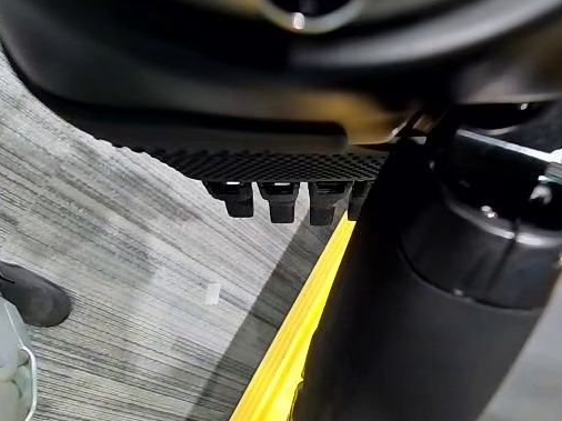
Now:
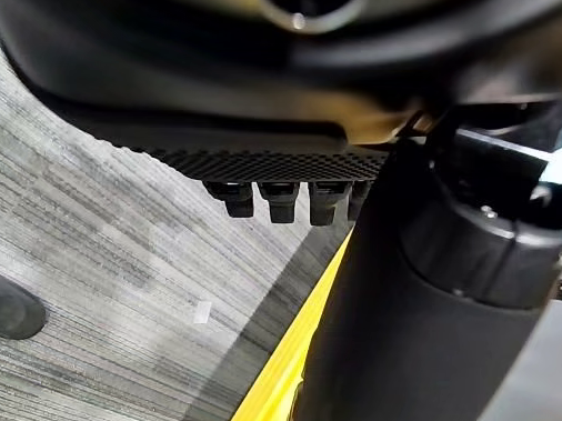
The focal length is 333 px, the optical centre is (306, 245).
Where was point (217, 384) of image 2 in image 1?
[230, 360]
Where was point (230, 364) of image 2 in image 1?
[241, 341]
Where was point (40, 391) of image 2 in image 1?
[72, 372]
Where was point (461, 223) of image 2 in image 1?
on the gripper
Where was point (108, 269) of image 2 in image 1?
[123, 258]
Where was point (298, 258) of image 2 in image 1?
[299, 237]
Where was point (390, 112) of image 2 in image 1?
on the gripper
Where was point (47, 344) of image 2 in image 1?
[74, 330]
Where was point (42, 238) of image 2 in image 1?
[61, 232]
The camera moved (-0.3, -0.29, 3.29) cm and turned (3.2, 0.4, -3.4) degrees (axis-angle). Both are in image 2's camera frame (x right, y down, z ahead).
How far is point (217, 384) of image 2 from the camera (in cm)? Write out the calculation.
Same point in image 1: (230, 360)
Lens distortion: small
With the camera's turn undone = (230, 360) rotated by (-3.2, -0.4, 3.4) degrees = (219, 377)
Parallax in y = 377 - 384 = -7 px, too small to triangulate
Depth by eye ≈ 61.7 cm
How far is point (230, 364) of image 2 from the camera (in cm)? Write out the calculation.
Same point in image 1: (241, 341)
Lens distortion: small
With the camera's turn undone = (241, 341) rotated by (-3.2, -0.4, 3.4) degrees = (231, 357)
Parallax in y = 357 - 364 = -7 px, too small to triangulate
Depth by eye ≈ 63.0 cm
